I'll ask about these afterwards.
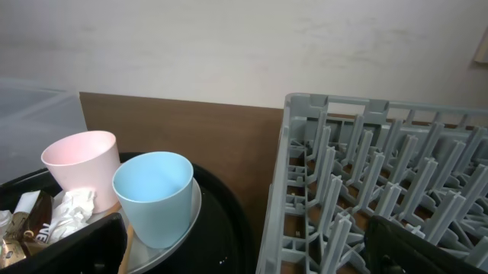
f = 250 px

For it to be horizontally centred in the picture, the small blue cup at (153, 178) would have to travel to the right.
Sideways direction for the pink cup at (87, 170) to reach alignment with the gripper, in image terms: right.
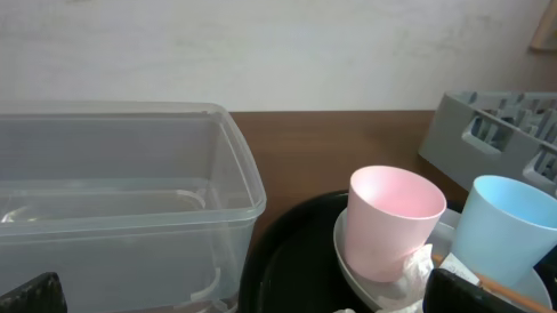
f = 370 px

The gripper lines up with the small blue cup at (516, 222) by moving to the right.
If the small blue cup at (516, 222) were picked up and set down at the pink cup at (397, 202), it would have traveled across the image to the left.
